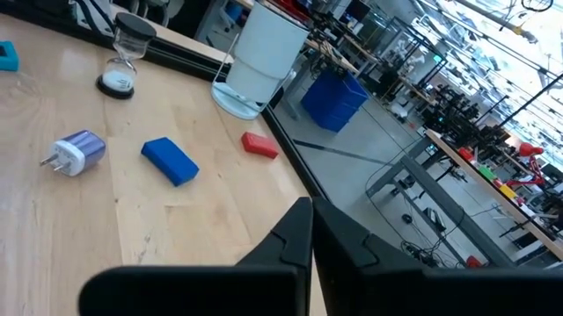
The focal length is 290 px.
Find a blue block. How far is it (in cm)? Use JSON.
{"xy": [161, 150], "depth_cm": 33.6}
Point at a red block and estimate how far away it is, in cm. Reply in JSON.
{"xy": [259, 145], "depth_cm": 48.0}
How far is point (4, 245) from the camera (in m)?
0.202
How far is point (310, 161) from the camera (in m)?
2.516
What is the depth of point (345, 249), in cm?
6.5
